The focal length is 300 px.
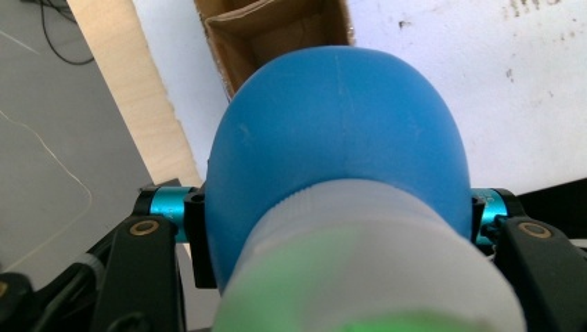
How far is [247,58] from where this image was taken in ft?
1.040

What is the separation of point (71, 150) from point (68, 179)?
4.75 inches

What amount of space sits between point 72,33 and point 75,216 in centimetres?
69.1

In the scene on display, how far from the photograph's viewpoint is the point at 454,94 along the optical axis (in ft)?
1.211

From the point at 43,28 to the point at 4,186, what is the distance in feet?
2.101

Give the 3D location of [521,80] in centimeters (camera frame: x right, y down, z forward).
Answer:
(27.5, -10.3, 36.0)

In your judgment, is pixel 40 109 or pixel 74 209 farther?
pixel 74 209

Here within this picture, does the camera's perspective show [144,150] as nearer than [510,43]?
No

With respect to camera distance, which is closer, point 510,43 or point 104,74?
point 510,43

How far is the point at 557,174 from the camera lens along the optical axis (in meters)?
0.388

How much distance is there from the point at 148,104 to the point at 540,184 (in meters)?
0.529

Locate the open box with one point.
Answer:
[277,26]

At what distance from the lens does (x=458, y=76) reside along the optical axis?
1.192ft

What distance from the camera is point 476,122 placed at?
1.235 ft

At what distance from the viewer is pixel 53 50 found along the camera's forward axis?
1.037 m

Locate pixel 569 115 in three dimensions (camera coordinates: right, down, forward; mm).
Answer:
(341, -63, 369)

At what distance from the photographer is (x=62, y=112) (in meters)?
1.089

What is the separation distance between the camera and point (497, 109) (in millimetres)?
371
